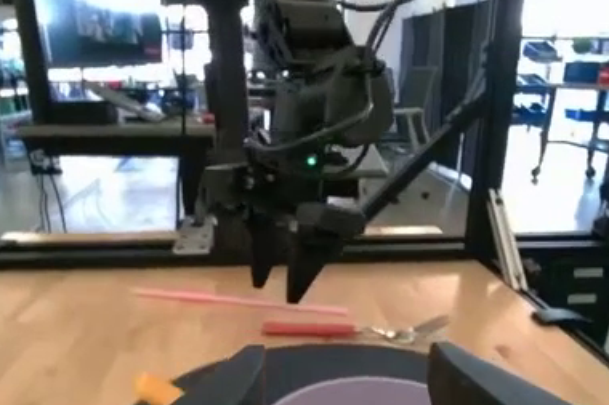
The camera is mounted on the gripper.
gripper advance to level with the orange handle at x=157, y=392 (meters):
0.094
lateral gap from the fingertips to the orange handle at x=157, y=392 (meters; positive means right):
-0.070
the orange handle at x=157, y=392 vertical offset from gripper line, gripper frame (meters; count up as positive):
-0.069
